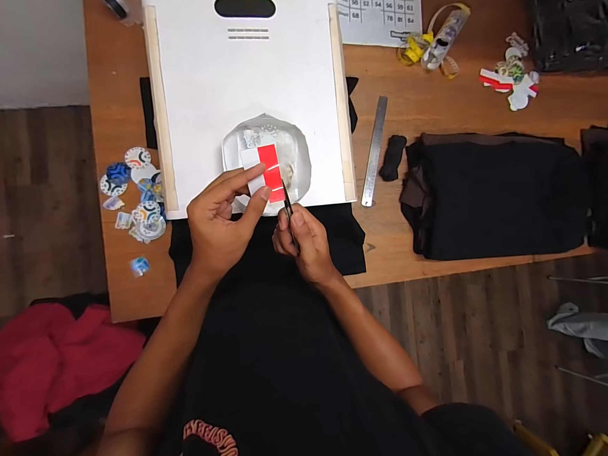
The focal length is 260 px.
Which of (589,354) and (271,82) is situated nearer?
(271,82)

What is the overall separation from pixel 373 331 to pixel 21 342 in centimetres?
88.4

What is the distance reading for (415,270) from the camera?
2.559 feet

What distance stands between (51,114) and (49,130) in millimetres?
84

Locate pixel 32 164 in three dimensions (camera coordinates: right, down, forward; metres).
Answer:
(-1.371, -0.319, 1.336)

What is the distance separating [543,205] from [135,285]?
3.995 feet

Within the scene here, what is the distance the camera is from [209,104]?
1.795 feet

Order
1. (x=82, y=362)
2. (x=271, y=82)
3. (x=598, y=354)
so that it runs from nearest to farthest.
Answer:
(x=271, y=82) < (x=82, y=362) < (x=598, y=354)

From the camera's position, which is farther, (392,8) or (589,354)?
(589,354)

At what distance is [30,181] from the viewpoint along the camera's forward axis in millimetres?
1341

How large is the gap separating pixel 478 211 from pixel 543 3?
0.67m

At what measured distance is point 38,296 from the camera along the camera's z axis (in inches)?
52.40

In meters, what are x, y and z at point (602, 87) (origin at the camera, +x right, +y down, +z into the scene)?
(0.949, -0.448, 0.841)

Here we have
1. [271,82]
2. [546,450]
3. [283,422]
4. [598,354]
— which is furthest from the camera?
[598,354]

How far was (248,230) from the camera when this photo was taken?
1.044 ft

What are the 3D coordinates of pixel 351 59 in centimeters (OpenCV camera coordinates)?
(13.9, -49.4, 77.5)

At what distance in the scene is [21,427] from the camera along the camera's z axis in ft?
2.10

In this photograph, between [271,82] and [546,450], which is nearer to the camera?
[271,82]

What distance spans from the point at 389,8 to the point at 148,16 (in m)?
0.67

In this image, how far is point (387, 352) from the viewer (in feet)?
1.37

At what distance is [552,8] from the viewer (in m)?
0.78

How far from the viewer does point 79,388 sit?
717 millimetres

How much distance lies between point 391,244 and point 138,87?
0.81m
